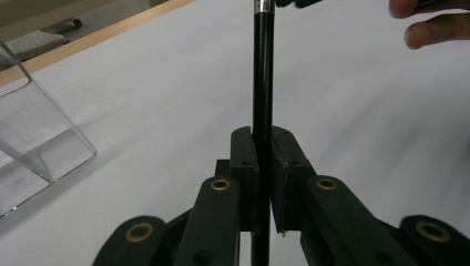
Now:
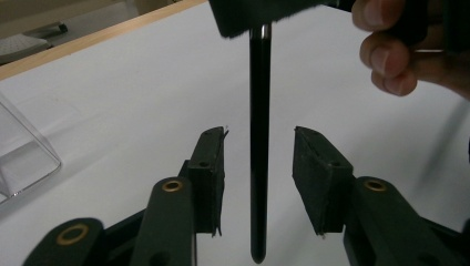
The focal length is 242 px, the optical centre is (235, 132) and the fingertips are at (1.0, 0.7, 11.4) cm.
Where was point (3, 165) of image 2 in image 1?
[44, 153]
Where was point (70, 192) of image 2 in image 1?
[106, 179]
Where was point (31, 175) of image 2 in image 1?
[70, 162]
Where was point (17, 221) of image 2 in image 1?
[60, 205]
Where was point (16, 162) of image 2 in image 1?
[55, 149]
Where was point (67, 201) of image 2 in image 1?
[104, 187]
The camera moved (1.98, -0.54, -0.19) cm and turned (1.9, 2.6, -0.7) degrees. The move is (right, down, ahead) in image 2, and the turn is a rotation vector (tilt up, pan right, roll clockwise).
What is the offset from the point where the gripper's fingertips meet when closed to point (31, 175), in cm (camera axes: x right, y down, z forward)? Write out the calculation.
Same point in image 1: (70, 162)
Lens distortion: small
Without the rotation = (70, 162) rotated by (-1.9, -2.6, 0.7) degrees = (52, 169)
Shift in x = 52 - 31 = 21 px
Pixels from centre = 52 - 235 = -183 px
Depth = (focal length * move right - pixels from centre * move ahead) / shift = (242 * 1.98 - (-183) * (-0.19)) / 21 = (479.16 - 34.77) / 21 = 444.39 / 21 = 21.2 cm
Right of the camera: about -18.1 cm
Down from the camera: about 3.8 cm
From the fingertips = (right, down, depth) - fingertips = (-18.1, 3.8, 21.2) - (1.0, 0.7, 11.4) = (-19.1, 3.1, 9.8) cm
Would closing now pinch that exact spot? no
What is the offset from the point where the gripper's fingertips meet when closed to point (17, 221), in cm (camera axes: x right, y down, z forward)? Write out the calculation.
Same point in image 1: (60, 205)
Lens distortion: small
Without the rotation = (60, 205) rotated by (-1.9, -2.6, 0.7) degrees = (40, 214)
Shift in x = 40 - 17 = 23 px
Pixels from centre = 40 - 235 = -195 px
Depth = (focal length * move right - pixels from centre * move ahead) / shift = (242 * 1.98 - (-195) * (-0.19)) / 23 = (479.16 - 37.05) / 23 = 442.11 / 23 = 19.2 cm
Right of the camera: about -17.5 cm
Down from the camera: about 7.1 cm
From the fingertips = (right, down, depth) - fingertips = (-17.5, 7.1, 19.2) - (1.0, 0.7, 11.4) = (-18.5, 6.4, 7.8) cm
Would closing now pinch that exact spot? no
